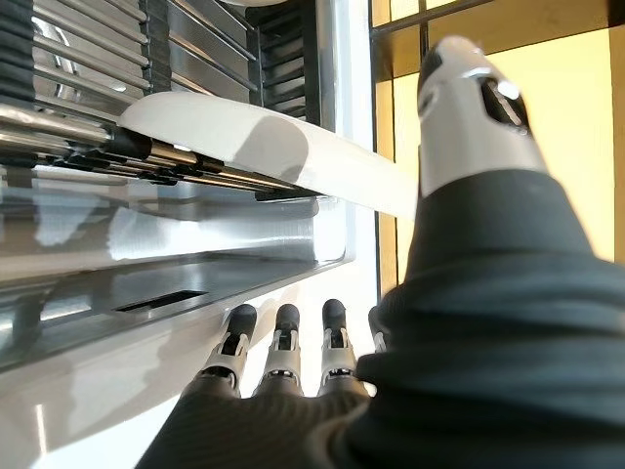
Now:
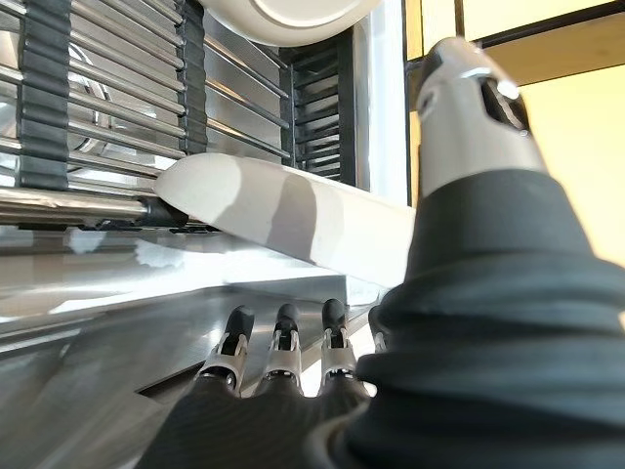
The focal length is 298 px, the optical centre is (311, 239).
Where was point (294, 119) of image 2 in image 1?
[262, 82]
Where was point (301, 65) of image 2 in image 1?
[267, 28]
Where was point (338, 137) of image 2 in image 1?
[304, 99]
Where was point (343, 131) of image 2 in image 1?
[308, 93]
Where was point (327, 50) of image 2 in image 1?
[292, 12]
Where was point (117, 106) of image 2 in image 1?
[81, 54]
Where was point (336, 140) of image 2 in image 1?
[302, 103]
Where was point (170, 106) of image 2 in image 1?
[134, 58]
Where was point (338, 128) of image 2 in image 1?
[304, 90]
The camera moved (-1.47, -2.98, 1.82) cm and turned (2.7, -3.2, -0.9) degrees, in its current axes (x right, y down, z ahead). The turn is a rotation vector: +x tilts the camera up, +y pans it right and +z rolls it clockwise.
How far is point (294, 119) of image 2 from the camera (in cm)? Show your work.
In image 1: (262, 82)
Lens distortion: small
With the camera's turn undone = (262, 82) rotated by (-2.7, 3.2, 0.9) degrees = (282, 100)
Shift in y = 100 - 119 = -19 px
Pixels from centre = 100 - 239 = -139 px
Depth = (focal length * move down - pixels from centre * move ahead) / shift = (298 * (-2.98) - (-139) * 1.82) / (-19) = (-888.04 - (-252.98)) / (-19) = -635.06 / (-19) = 33.4 cm
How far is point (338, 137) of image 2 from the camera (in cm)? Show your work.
In image 1: (304, 99)
Lens distortion: small
With the camera's turn undone = (304, 99) rotated by (-2.7, 3.2, 0.9) degrees = (323, 116)
Shift in y = 116 - 137 = -21 px
Pixels from centre = 116 - 239 = -123 px
Depth = (focal length * move down - pixels from centre * move ahead) / shift = (298 * (-2.98) - (-123) * 1.82) / (-21) = (-888.04 - (-223.86)) / (-21) = -664.18 / (-21) = 31.6 cm
